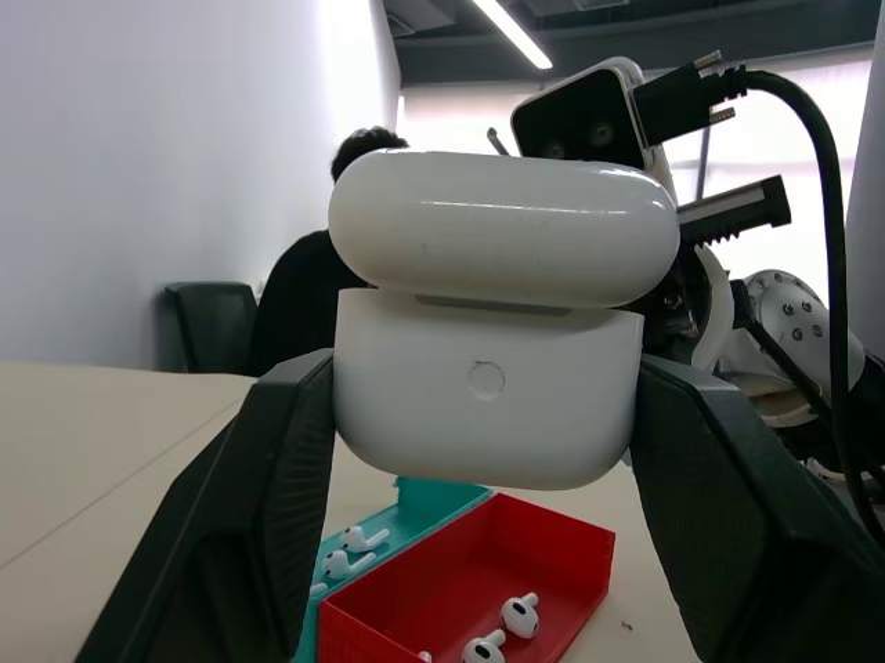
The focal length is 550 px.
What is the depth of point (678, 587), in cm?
7.6
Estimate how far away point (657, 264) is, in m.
0.078
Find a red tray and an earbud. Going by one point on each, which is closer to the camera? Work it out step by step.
Red tray: at (484, 549), depth: about 33.7 cm
Earbud: at (517, 611), depth: about 26.6 cm
Comparison: 26.6 < 33.7
Answer: earbud
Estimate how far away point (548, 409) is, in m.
0.085
